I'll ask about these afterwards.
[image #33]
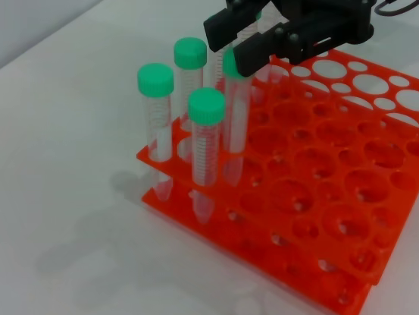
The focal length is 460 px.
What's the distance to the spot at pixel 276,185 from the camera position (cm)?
Around 30.6 centimeters.
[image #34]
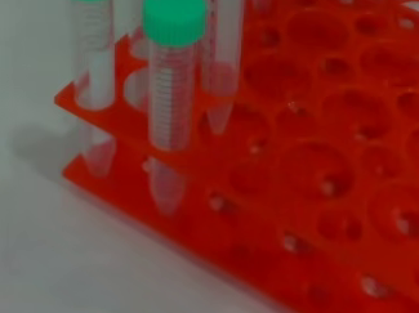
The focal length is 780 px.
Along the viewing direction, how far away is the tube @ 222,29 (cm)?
Around 29.5 centimeters.
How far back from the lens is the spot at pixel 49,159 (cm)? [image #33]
Around 36.7 centimeters.
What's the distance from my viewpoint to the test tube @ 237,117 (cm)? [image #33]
Around 29.5 centimeters.
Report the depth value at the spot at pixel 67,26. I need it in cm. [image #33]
Around 49.8 centimeters.
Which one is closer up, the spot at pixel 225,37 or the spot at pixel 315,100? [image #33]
The spot at pixel 225,37.
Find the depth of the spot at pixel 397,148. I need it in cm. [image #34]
Around 30.9 centimeters.
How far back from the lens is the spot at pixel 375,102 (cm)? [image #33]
Around 37.3 centimeters.
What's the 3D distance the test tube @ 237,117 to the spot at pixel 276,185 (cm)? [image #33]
Around 5.3 centimeters.
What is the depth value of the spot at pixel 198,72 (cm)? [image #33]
Around 29.1 centimeters.
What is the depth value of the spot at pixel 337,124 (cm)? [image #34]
Around 32.5 centimeters.
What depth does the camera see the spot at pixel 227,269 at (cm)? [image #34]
Around 31.2 centimeters.
